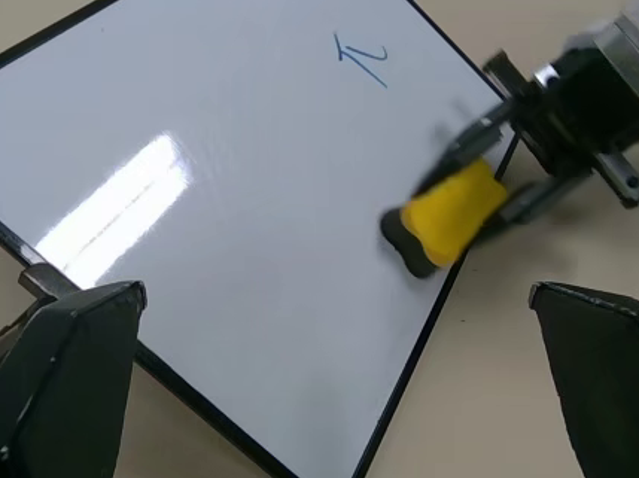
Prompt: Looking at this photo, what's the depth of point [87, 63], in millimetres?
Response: Close to 218 millimeters.

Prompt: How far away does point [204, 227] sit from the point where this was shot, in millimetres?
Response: I'd estimate 220 millimeters.

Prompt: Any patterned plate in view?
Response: nope

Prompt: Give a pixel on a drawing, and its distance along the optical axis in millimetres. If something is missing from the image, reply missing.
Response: [365, 58], 307 millimeters

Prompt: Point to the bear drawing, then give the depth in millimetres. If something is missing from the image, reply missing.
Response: missing

